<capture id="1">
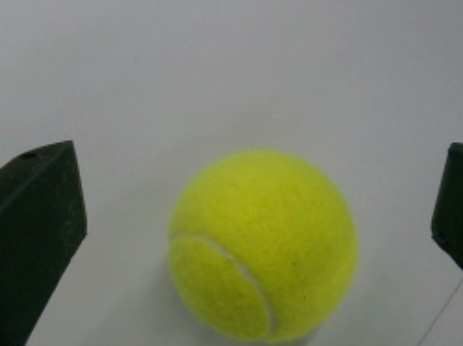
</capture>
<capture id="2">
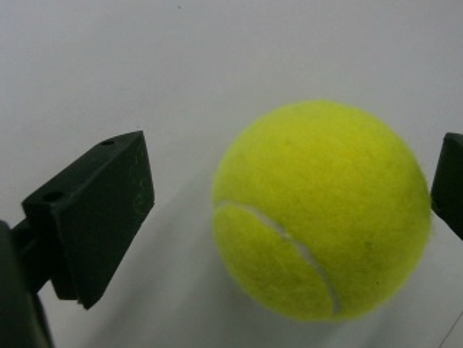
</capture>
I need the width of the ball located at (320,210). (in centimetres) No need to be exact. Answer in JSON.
{"answer_cm": 6}
